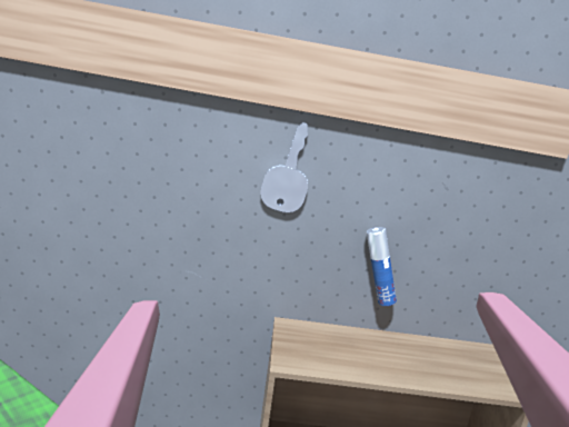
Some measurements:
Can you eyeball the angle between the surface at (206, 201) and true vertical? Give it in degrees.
Approx. 90 degrees
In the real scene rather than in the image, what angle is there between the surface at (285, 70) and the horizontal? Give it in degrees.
Approx. 0 degrees
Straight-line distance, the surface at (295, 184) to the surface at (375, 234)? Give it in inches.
Approx. 2.0 in
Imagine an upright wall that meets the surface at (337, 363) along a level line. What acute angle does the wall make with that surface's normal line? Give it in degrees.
Approx. 90 degrees
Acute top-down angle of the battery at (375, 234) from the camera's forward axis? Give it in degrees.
Approx. 16 degrees
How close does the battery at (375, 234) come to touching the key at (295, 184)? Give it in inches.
Approx. 1.5 in
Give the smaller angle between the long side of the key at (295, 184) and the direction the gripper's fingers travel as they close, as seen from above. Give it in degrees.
Approx. 72 degrees
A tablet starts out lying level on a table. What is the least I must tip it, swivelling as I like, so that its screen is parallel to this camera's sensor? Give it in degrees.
Approx. 17 degrees
